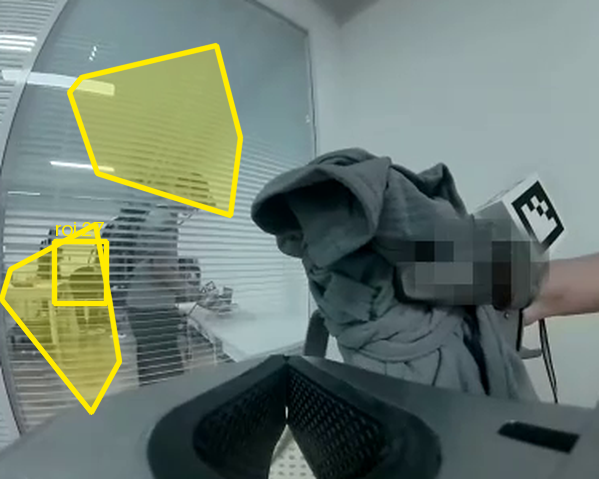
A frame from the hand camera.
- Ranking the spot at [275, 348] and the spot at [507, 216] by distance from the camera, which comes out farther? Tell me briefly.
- It's the spot at [275, 348].
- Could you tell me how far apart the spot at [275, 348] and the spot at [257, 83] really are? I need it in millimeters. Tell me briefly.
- It's about 1060 millimetres.
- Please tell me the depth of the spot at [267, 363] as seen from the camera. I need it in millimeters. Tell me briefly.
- 97 millimetres or so.
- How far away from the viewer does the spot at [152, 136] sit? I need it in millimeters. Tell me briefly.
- About 616 millimetres.
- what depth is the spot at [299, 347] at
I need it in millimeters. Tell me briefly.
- Roughly 957 millimetres from the viewpoint.
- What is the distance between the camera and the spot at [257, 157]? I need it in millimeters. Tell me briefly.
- Close to 855 millimetres.
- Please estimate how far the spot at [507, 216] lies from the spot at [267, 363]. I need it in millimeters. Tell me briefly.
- About 212 millimetres, straight-line.
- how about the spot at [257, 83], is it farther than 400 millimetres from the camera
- yep
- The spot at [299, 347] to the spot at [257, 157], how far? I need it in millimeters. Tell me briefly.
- Around 779 millimetres, point to point.
